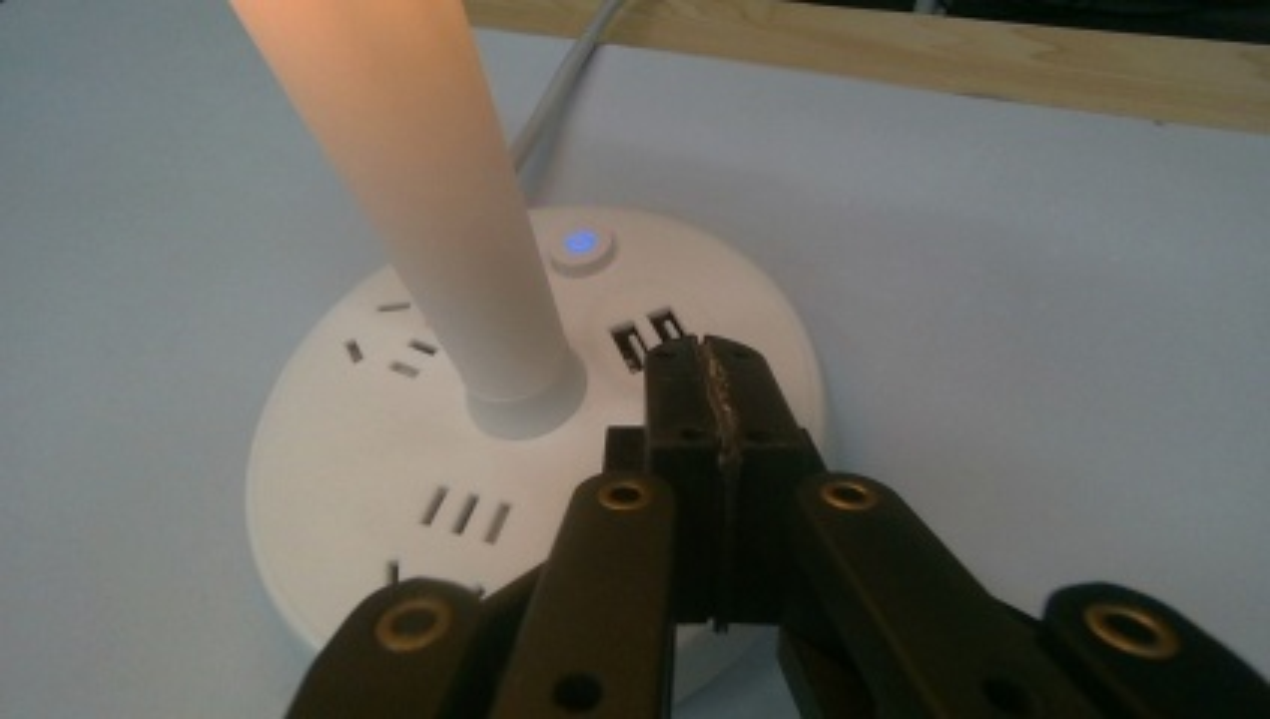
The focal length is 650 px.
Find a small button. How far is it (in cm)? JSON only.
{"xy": [585, 250], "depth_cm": 14.9}
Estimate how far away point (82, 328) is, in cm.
20.0
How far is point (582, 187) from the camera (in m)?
0.216
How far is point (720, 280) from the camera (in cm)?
14.4
